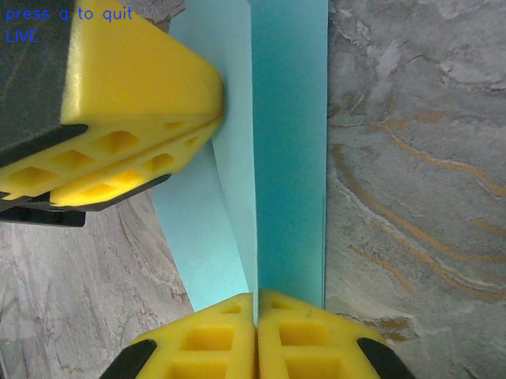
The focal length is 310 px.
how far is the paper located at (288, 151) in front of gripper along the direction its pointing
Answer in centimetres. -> 2.5
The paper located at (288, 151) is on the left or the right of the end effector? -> right
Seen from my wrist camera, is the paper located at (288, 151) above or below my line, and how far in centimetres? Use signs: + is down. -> -4.1
